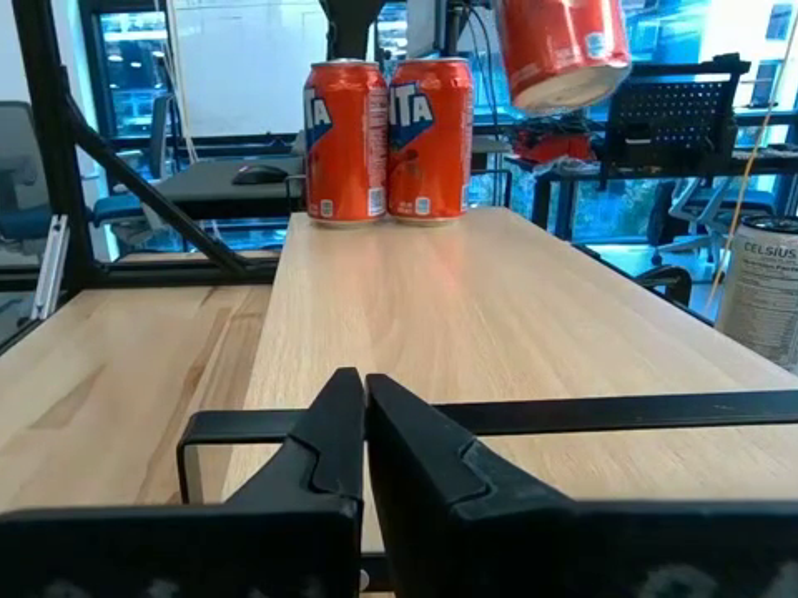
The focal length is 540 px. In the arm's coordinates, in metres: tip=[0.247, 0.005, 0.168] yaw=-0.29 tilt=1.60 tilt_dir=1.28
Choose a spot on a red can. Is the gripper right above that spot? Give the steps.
Red can: pixel (566, 50)
Spot straight below the gripper: (372, 548)
Gap right in the image ≈ 0.125 m
Gap up in the image ≈ 0.225 m
Image right, in the arm's axes = (cos(yaw), sin(yaw)) = (cos(-0.29), sin(-0.29)) = (0.958, -0.286)
Image up, in the arm's axes = (-sin(yaw), cos(yaw)) = (0.286, 0.958)
Move = gap right * image right + gap up * image up = 0.125 * (0.958, -0.286) + 0.225 * (0.286, 0.958) = (0.184, 0.180) m
New position = tip + move = (0.247, 0.005) + (0.184, 0.180) = (0.431, 0.185) m
Length of the move = sqrt(0.184^2 + 0.180^2) = 0.257 m
Lined up (within 0.02 m)? 0.257 >= 0.02, so no
